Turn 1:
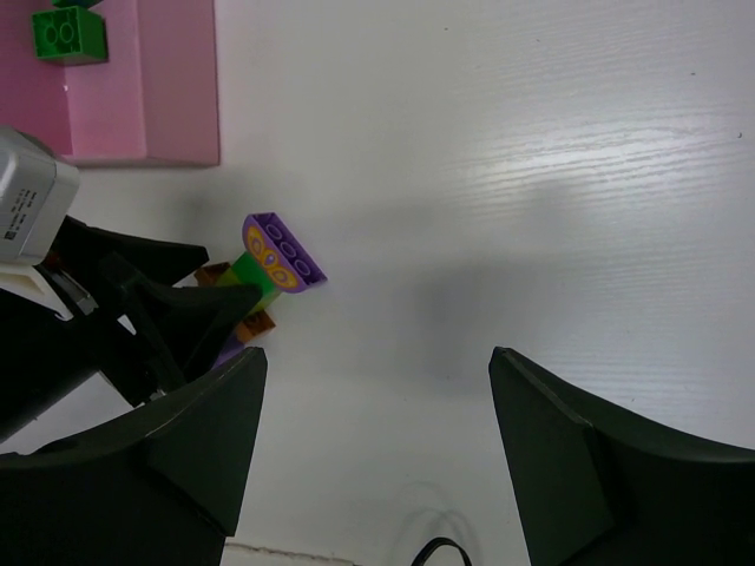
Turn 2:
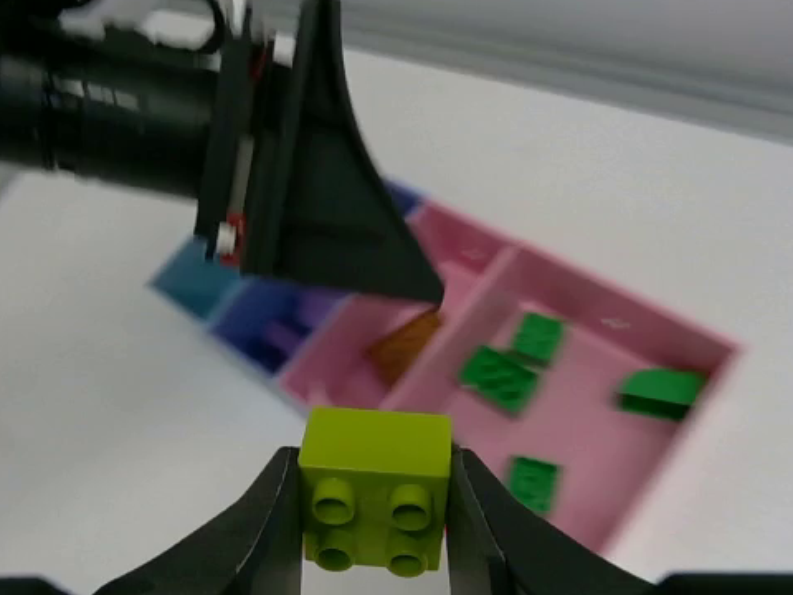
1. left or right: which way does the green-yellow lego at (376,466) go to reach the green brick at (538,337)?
right
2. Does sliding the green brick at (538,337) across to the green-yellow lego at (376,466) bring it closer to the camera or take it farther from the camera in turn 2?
closer
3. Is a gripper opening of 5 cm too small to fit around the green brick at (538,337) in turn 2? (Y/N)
N
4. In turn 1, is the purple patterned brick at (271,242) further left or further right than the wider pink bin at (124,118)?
right
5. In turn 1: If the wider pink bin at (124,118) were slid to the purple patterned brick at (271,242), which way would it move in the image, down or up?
down
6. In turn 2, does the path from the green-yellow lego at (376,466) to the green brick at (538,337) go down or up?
up
